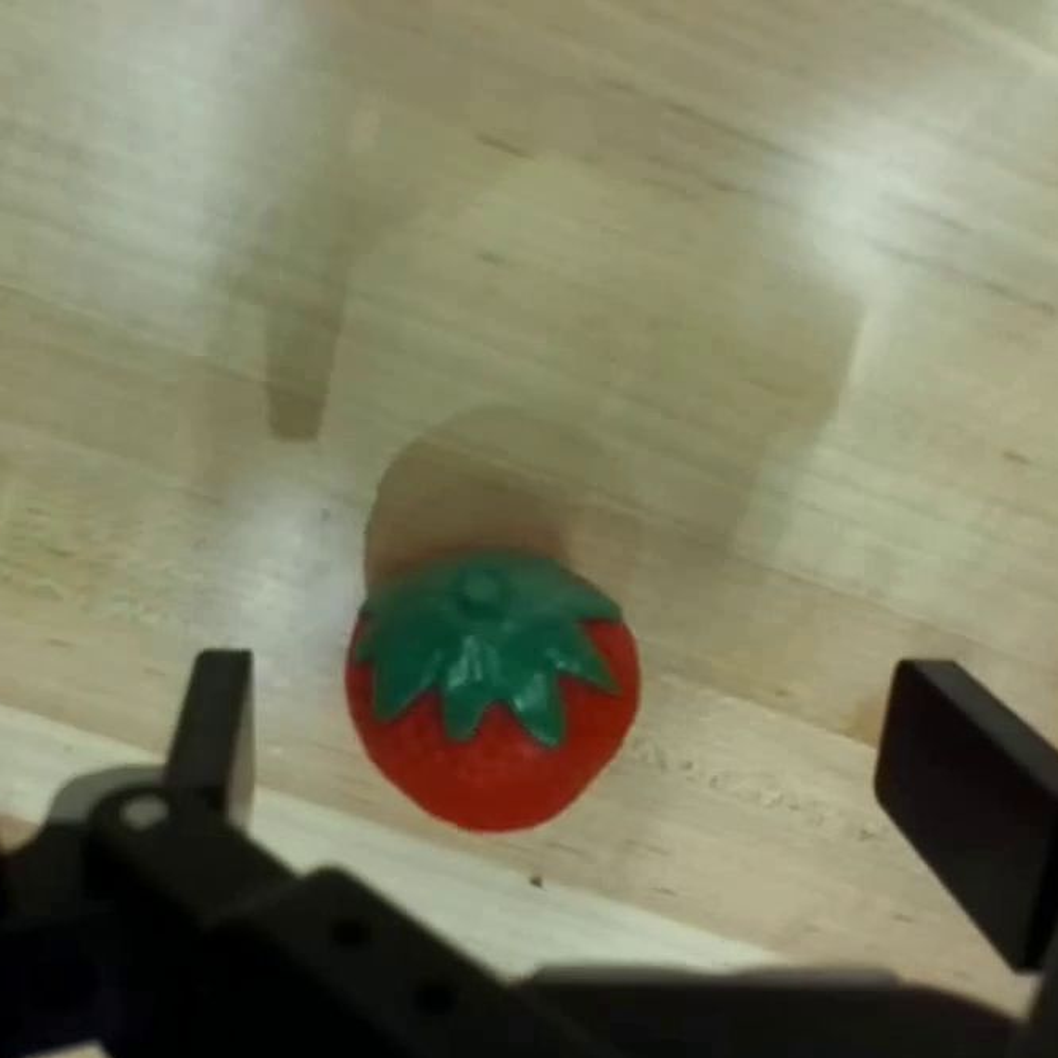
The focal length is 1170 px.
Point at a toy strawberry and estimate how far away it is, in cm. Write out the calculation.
Location: (493, 653)
Edges: (367, 603), (607, 763)
Apparent size = √((607 − 367)² + (763 − 603)²) = 288 px
True size ≈ 4.2 cm
Depth = focal length × true size ÷ apparent size = 1170 × 4.2 ÷ 288 = 17.1 cm
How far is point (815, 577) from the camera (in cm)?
19.6
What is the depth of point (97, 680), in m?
0.215
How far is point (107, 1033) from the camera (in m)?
0.115
